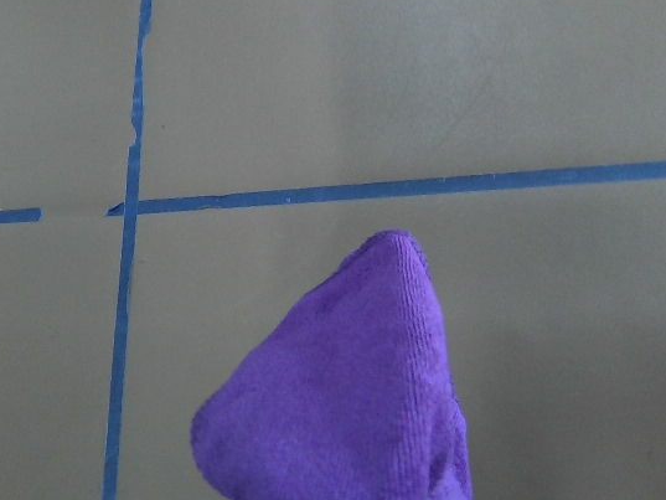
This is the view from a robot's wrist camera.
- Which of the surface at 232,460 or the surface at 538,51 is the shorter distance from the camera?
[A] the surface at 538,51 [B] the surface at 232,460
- B
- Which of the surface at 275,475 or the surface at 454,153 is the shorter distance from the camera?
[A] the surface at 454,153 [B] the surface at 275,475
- B
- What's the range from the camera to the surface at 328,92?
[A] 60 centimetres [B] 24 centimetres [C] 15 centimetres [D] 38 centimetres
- D
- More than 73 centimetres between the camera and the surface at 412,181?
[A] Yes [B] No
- B
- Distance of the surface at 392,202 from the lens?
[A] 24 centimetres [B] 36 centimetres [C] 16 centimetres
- B
